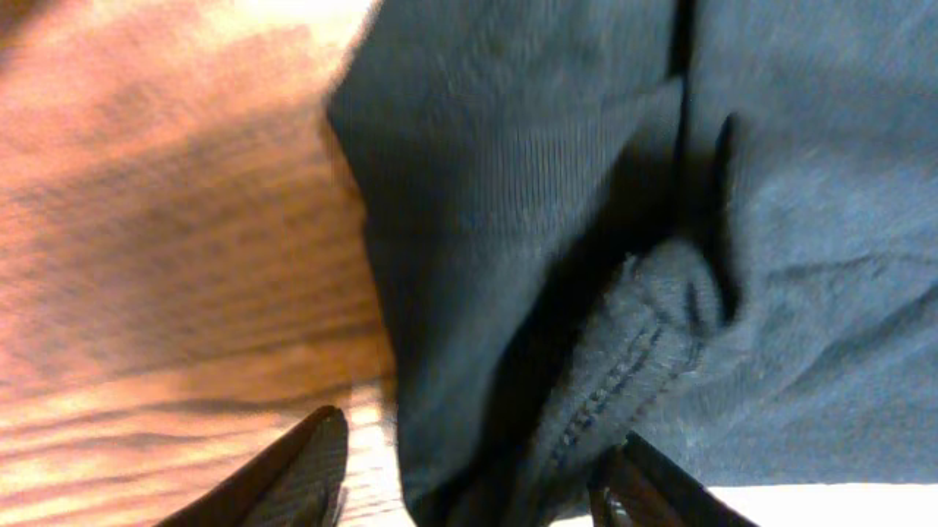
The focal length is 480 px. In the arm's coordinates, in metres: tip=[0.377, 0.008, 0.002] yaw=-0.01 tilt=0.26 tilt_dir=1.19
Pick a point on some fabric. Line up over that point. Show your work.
Fabric: at (642, 163)
Where the gripper would land: (465, 425)
Offset right in the image ≈ 0.035 m
Offset up in the image ≈ 0.053 m
Image right, in the arm's axes = (cos(yaw), sin(yaw)) = (cos(-0.01), sin(-0.01)) = (1.000, -0.010)
Image up, in the arm's axes = (-sin(yaw), cos(yaw)) = (0.010, 1.000)
Move = offset right × image right + offset up × image up = 0.035 × (1.000, -0.010) + 0.053 × (0.010, 1.000) = (0.036, 0.053) m
Goal = tip + move = (0.377, 0.008) + (0.036, 0.053) = (0.413, 0.061) m
Distance to move = √(0.036² + 0.053²) = 0.064 m
Already lined up (within 0.02 m)? 0.064 ≥ 0.02, so no
